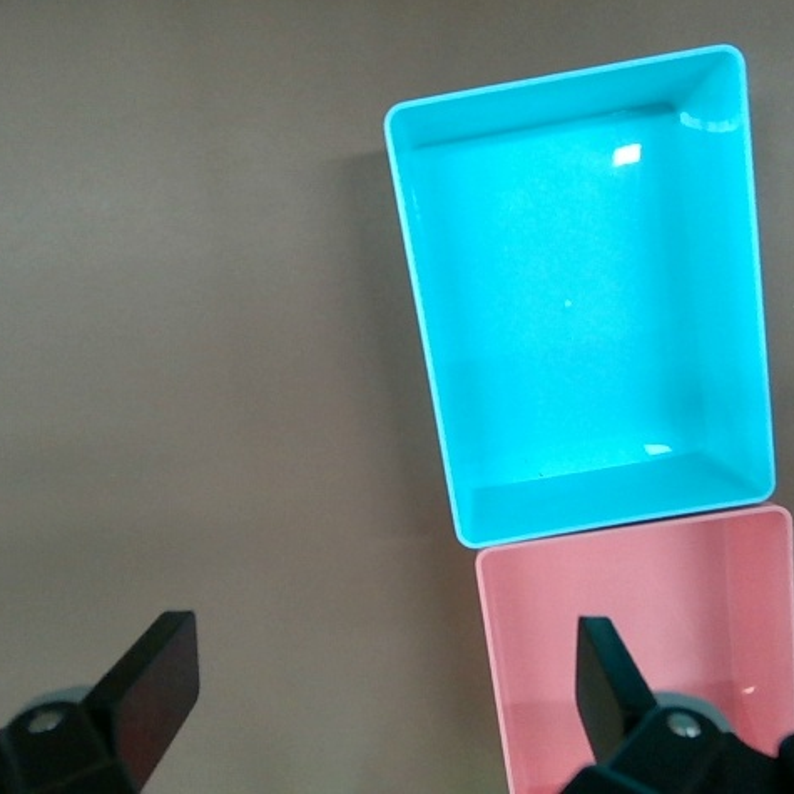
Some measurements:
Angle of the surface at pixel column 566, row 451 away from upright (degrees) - 89°
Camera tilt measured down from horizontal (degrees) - 79°
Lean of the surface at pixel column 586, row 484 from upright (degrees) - 4°
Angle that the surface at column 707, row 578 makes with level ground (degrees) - 0°
